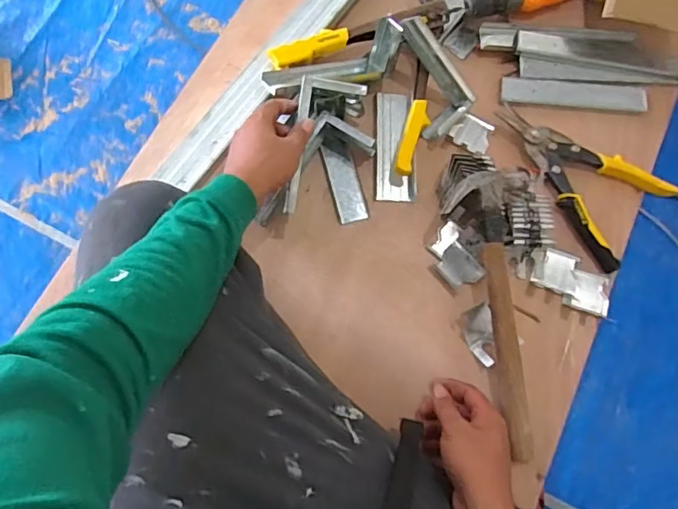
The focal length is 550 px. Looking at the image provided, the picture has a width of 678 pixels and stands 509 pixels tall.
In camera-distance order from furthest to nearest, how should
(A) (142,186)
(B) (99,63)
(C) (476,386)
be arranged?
(B) (99,63) → (C) (476,386) → (A) (142,186)

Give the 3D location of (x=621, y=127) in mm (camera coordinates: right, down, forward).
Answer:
(380, -172, 723)

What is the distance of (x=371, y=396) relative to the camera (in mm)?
621

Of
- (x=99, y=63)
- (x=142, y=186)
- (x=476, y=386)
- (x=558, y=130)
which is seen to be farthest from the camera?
(x=99, y=63)

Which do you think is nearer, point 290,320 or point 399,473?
point 399,473

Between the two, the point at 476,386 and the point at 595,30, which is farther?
the point at 595,30

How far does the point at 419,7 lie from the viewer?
2.335 ft

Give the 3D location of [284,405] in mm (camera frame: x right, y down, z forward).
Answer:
(-49, 132, 502)

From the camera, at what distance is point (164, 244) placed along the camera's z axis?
1.441 feet

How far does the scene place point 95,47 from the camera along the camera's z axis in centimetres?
151.1

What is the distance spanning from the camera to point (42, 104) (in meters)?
1.47

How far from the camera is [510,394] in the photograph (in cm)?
61.0

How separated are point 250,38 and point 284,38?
0.05 m

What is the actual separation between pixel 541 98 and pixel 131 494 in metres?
0.65

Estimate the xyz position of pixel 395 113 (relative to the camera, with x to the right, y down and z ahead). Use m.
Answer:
(0.075, -0.190, 0.714)

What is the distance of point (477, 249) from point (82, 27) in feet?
4.62

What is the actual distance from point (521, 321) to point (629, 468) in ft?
2.86

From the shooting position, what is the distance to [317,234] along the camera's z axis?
67.5cm

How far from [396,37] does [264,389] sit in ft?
1.46

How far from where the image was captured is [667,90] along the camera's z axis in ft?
2.42

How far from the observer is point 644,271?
1438 millimetres

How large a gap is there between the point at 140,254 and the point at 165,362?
0.09 meters

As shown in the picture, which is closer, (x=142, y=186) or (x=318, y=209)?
(x=142, y=186)
